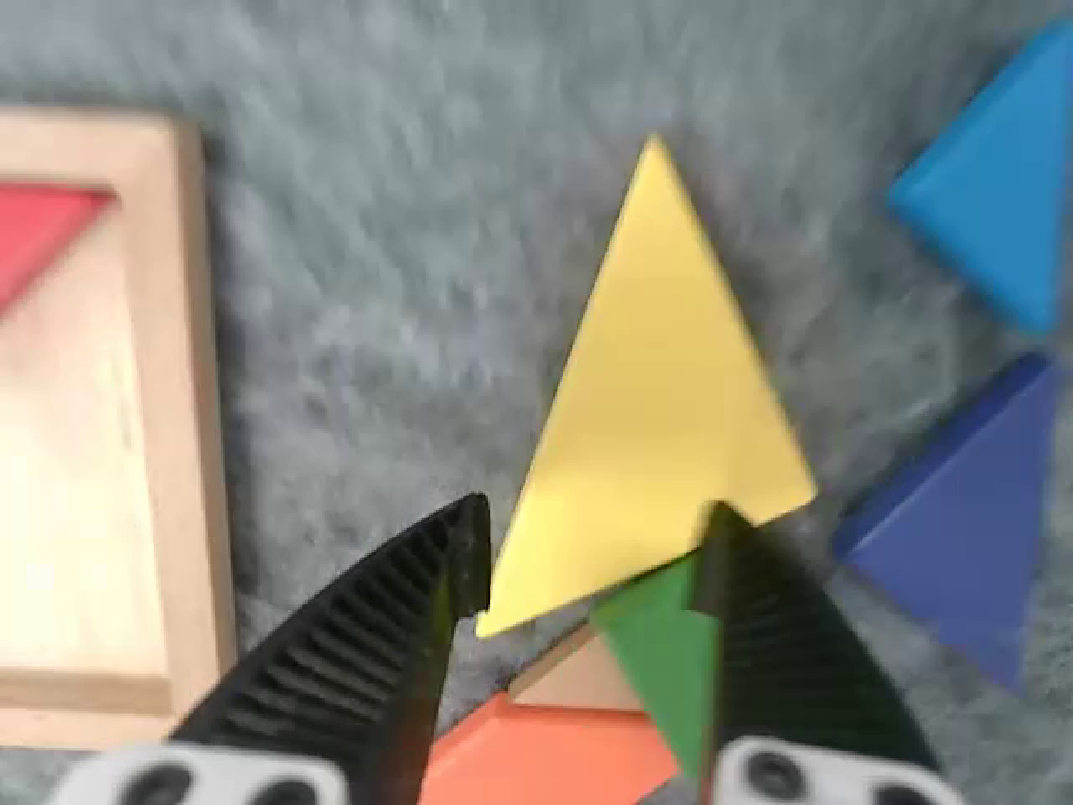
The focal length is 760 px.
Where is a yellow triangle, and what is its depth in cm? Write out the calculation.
Pixel: (654, 405)
Edges: (558, 384), (811, 473)
Span in pixels = sqrt((811 - 558)^2 + (473 - 384)^2) = 268 px
Real span ≈ 4.8 cm
Depth = focal length * real span / span in pixels = 760 * 4.8 / 268 = 13.6 cm
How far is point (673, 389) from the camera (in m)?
0.13
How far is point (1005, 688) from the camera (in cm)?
15.5
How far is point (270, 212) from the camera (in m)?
0.13
